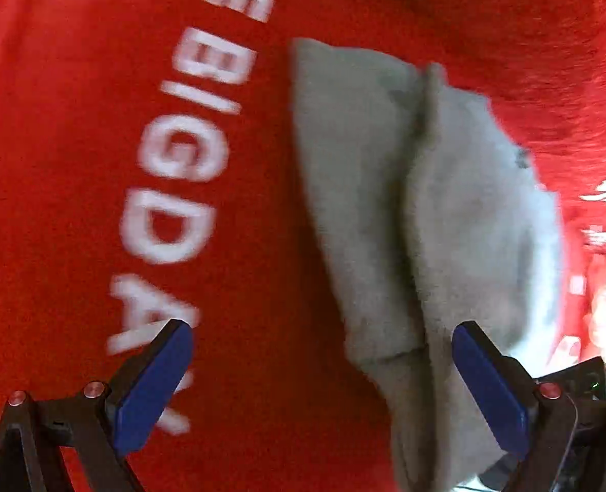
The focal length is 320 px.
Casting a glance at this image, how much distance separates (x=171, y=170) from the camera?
0.449 ft

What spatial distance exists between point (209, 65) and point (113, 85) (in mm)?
52

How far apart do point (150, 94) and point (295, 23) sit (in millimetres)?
104

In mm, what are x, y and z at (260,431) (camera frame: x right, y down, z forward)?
(-26, 108, 160)

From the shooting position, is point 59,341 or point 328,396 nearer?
point 59,341

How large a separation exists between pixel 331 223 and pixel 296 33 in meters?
0.124

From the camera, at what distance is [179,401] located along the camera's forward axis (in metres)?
0.138

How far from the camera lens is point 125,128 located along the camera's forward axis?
0.125 meters

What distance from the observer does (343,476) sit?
188mm

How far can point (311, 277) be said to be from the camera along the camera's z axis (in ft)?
0.575

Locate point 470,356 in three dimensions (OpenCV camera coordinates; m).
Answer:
(0.059, 0.040, 0.097)

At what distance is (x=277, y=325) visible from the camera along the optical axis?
0.544 ft

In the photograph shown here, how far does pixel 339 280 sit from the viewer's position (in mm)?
160

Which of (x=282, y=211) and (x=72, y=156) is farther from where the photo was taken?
(x=282, y=211)

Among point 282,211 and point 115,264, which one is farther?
point 282,211

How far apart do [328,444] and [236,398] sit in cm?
7.7

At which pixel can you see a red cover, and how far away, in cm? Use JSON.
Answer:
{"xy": [63, 190], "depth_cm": 11.3}

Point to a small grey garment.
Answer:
[422,210]

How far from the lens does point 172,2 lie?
0.128 metres
